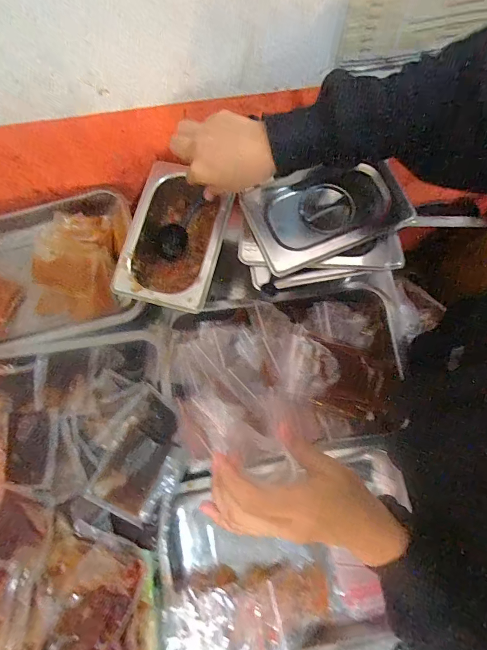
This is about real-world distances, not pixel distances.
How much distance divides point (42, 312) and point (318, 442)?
40.0cm

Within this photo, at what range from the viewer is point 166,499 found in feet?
1.331

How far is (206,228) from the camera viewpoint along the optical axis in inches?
19.43

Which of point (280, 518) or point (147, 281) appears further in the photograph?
point (147, 281)

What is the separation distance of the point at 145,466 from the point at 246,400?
0.438 ft

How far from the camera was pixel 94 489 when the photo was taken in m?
0.389

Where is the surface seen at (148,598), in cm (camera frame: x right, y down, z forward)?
(-10.1, 29.1, 38.7)

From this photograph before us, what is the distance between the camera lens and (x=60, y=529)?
38.1 cm

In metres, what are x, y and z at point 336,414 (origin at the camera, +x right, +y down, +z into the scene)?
(0.113, 0.108, 0.438)

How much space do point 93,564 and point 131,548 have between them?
3.7cm

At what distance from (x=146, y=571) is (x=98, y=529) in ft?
0.224

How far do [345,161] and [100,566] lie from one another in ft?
1.626

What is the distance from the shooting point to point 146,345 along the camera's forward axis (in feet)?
1.519

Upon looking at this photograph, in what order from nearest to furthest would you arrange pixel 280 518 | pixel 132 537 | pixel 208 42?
pixel 280 518, pixel 208 42, pixel 132 537

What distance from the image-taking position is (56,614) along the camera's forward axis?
35.7 cm

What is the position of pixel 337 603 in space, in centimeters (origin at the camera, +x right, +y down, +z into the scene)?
(11.0, 32.4, 42.2)

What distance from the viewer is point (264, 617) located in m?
0.378

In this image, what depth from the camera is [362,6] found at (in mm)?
326

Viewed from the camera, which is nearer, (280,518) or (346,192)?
(280,518)

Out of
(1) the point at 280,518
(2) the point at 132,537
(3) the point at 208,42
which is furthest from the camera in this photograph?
(2) the point at 132,537

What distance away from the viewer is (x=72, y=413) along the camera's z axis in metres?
0.421

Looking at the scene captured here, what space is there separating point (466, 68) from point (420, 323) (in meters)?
0.258
